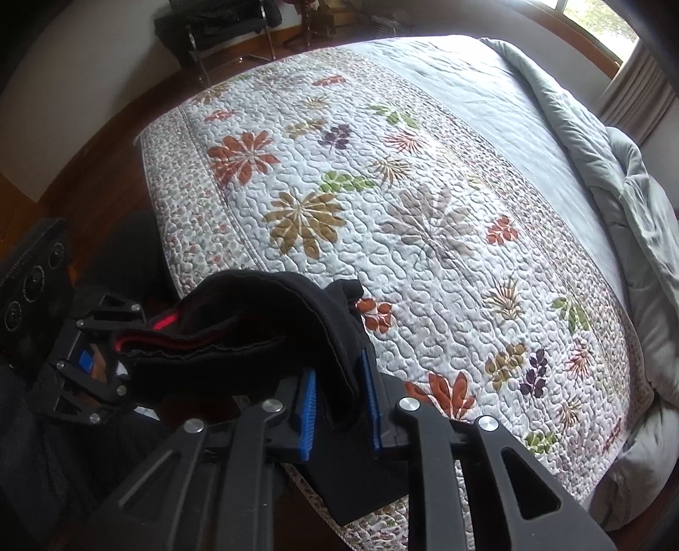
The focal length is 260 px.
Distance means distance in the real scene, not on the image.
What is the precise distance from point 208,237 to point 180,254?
0.065 m

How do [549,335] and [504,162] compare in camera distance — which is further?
[504,162]

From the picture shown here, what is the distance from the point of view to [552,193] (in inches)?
19.18

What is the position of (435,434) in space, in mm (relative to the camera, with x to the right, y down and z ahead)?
(28, 43, 63)

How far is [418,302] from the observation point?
39.1cm

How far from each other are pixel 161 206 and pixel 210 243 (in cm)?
17.7

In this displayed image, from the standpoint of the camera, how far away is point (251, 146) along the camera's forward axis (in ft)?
1.584

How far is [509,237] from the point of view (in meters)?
0.434

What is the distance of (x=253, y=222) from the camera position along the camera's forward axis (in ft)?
1.423

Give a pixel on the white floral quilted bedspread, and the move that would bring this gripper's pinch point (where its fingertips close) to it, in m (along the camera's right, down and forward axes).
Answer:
(425, 221), offset (0.152, -0.156, 0.306)

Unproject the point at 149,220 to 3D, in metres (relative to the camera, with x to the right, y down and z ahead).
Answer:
(-0.403, -0.145, 0.433)

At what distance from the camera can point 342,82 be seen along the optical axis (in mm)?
577

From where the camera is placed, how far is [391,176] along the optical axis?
0.466 meters

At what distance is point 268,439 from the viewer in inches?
2.55

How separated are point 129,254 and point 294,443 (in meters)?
0.537

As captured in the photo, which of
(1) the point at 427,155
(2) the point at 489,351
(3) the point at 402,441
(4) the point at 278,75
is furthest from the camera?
(4) the point at 278,75

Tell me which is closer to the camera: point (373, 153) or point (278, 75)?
point (373, 153)

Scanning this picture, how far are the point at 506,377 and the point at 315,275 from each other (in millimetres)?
361
